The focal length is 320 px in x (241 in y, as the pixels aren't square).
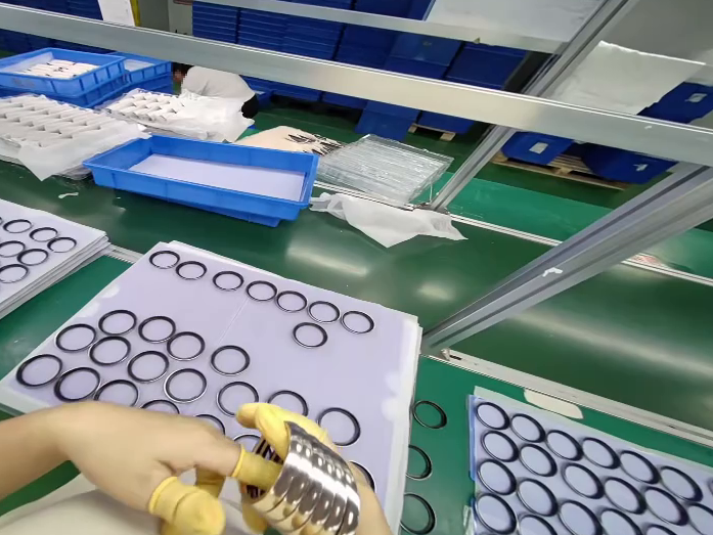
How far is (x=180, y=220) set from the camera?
0.89 meters

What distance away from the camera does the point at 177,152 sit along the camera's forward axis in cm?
91.1

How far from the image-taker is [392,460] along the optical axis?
0.44 m

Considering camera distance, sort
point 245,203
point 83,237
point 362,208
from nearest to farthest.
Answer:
1. point 83,237
2. point 245,203
3. point 362,208

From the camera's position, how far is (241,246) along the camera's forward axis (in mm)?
1005

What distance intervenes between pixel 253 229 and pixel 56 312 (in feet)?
1.93

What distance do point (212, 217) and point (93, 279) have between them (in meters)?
0.41

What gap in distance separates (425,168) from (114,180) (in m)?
1.03

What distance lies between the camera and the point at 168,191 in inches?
27.59

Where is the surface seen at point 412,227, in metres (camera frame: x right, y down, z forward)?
(0.150, -0.156, 1.034)

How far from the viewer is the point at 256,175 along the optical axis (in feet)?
2.88

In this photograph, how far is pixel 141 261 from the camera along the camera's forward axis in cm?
51.3

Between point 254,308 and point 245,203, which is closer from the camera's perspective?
point 254,308

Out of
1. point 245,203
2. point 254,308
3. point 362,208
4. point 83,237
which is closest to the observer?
point 254,308

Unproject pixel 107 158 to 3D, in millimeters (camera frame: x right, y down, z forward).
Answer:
(-632, -385, 689)

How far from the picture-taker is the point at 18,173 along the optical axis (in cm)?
72.9

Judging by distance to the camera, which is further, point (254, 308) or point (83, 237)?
point (83, 237)

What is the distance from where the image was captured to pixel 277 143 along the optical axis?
1206mm

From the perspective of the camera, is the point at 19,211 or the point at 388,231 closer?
the point at 19,211

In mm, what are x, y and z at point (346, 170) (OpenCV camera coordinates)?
(-36, -433, 1123)

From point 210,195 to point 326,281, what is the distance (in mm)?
741

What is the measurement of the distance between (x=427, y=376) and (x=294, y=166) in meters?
0.78

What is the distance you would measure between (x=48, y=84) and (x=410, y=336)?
1.54 meters
